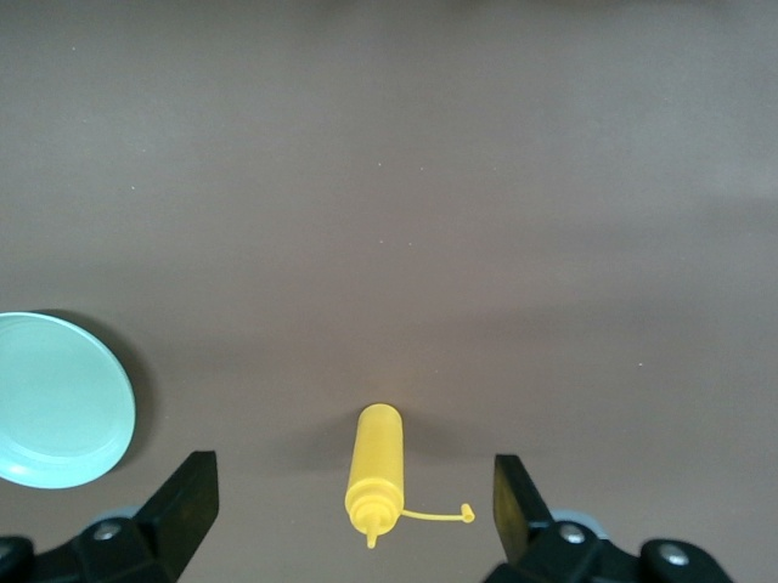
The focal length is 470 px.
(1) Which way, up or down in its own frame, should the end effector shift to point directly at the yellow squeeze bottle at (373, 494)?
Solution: Down
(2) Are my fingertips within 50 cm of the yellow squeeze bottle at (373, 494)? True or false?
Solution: True
